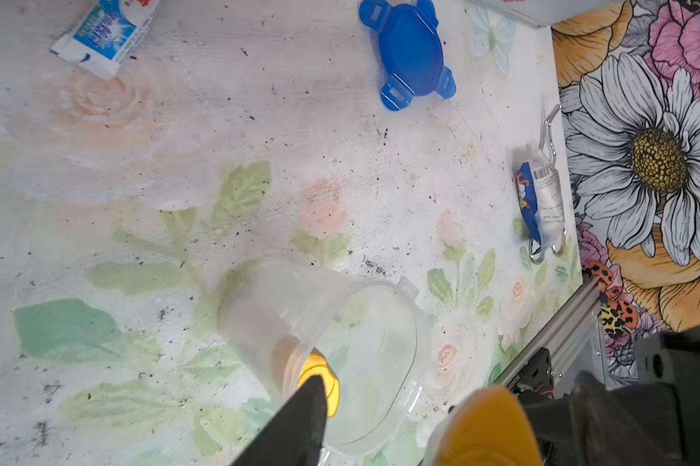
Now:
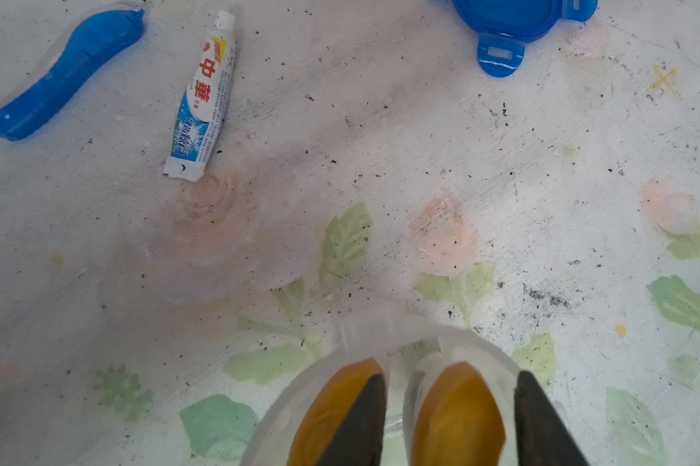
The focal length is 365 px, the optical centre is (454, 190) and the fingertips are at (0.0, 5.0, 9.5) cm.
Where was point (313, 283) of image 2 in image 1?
[206, 216]
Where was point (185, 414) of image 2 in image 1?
[21, 313]
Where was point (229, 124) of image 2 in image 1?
[152, 35]
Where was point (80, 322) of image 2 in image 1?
out of view
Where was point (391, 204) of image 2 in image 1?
[291, 171]
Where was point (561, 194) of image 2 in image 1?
[401, 202]
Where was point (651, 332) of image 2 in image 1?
[421, 298]
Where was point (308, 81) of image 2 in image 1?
[246, 36]
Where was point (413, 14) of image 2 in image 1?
[346, 29]
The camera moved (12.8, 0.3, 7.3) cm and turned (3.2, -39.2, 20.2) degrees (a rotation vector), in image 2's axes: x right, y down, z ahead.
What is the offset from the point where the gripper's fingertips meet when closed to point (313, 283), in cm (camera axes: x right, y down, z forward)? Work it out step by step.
Same point in image 1: (206, 216)
Lens distortion: small
With the camera's turn undone = (206, 216) rotated by (-3.2, 39.2, -20.2) degrees = (504, 262)
Shift in x = 504 - 313 = 191 px
Pixels from centre = 504 - 454 = 50 px
Depth = (focal length × move right - pixels from centre × move ahead) / shift = (365 × 12.8 - 50 × 7.3) / 191 = (4672 - 365) / 191 = 4307 / 191 = 22.5 cm
Right of the camera ≈ -8.6 cm
Down from the camera ≈ 5.4 cm
Offset = (right, down, depth) - fingertips = (-8.6, 5.4, 22.5) - (0.0, 5.0, 9.5) = (-8.6, 0.4, 13.0) cm
Is that point where the fingertips would close? no
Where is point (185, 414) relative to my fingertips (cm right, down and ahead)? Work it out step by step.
Same point in image 1: (21, 313)
Lens distortion: small
With the camera's turn undone = (21, 313) rotated by (-3.2, 39.2, -20.2) degrees = (423, 355)
Shift in x = 423 - 185 = 238 px
Pixels from centre = 423 - 454 = -31 px
Depth = (focal length × move right - pixels from centre × move ahead) / shift = (365 × 12.8 - (-31) × 7.3) / 238 = (4672 - (-226.3)) / 238 = 4898.3 / 238 = 20.6 cm
Right of the camera ≈ -15.2 cm
Down from the camera ≈ 11.9 cm
Offset = (right, down, depth) - fingertips = (-15.2, 11.9, 20.6) - (0.0, 5.0, 9.5) = (-15.2, 6.9, 11.1) cm
Is that point where the fingertips would close? no
